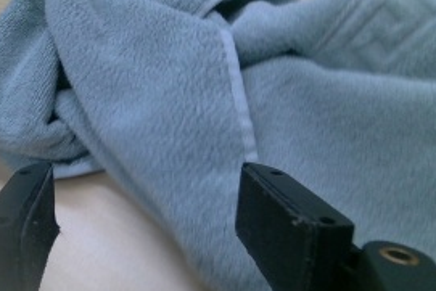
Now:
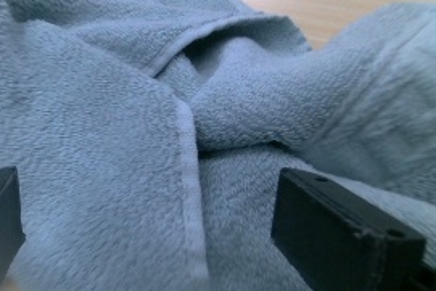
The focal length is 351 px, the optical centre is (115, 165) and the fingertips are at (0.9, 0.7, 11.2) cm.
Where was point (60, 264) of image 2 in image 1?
[148, 124]
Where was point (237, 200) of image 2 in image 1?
[266, 89]
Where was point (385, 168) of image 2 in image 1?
[371, 68]
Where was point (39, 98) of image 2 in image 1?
[114, 35]
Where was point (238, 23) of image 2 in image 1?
out of view
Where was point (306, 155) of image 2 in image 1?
[314, 58]
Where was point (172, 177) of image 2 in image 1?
[222, 69]
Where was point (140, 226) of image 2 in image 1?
[200, 100]
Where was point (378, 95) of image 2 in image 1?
[361, 14]
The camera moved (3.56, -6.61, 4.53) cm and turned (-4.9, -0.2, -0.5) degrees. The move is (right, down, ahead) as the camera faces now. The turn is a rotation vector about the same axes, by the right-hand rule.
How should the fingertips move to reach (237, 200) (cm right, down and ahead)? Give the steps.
In image 1: (266, 89)
Lens distortion: small
With the camera's turn undone = (266, 89) rotated by (4.9, 0.2, 0.5) degrees = (272, 58)
Shift in y = 58 - 200 = -142 px
Pixels from centre = 58 - 165 = -107 px
Depth = (focal length * move down - pixels from centre * move ahead) / shift = (351 * (-6.61) - (-107) * 4.53) / (-142) = (-2320.11 - (-484.71)) / (-142) = -1835.4 / (-142) = 12.9 cm
Right of the camera = (x - centre x) * depth / focal length = (237 - 115) * 12.9 / 351 = 4.5 cm
Down from the camera = (y - centre y) * depth / focal length = (200 - 165) * 12.9 / 351 = 1.3 cm
Offset = (right, down, depth) - fingertips = (4.5, 1.3, 12.9) - (0.9, 0.7, 11.2) = (3.6, 0.6, 1.7) cm
Between the fingers? maybe
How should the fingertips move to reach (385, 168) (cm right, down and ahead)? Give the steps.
In image 1: (371, 68)
Lens distortion: small
With the camera's turn undone = (371, 68) rotated by (4.9, 0.2, 0.5) degrees = (381, 37)
Shift in y = 37 - 168 = -131 px
Pixels from centre = 37 - 165 = -128 px
Depth = (focal length * move down - pixels from centre * move ahead) / shift = (351 * (-6.61) - (-128) * 4.53) / (-131) = (-2320.11 - (-579.84)) / (-131) = -1740.27 / (-131) = 13.3 cm
Right of the camera ≈ 10.4 cm
Down from the camera ≈ 0.1 cm
Offset = (right, down, depth) - fingertips = (10.4, 0.1, 13.3) - (0.9, 0.7, 11.2) = (9.5, -0.6, 2.1) cm
Between the fingers? no
